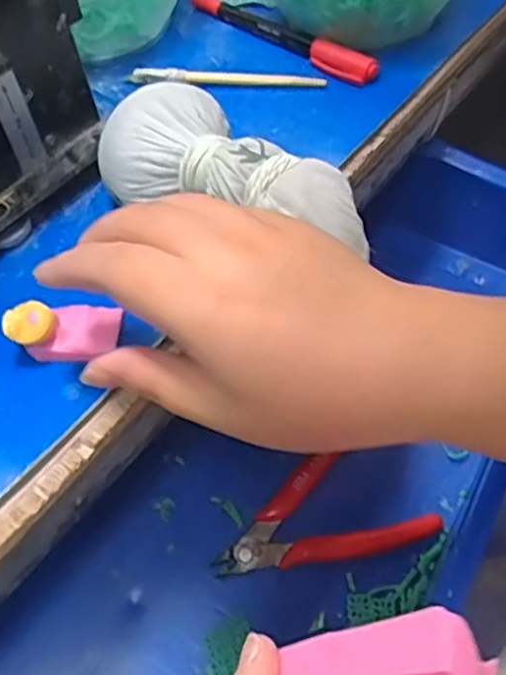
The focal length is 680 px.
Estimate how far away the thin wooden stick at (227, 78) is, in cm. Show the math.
Edge pixels: (130, 75), (326, 80)
True size ≈ 11.0 cm
Size in pixels = √((326 − 130)² + (80 − 75)²) = 196 px
Depth = focal length × true size ÷ size in pixels = 680 × 11.0 ÷ 196 = 38.2 cm
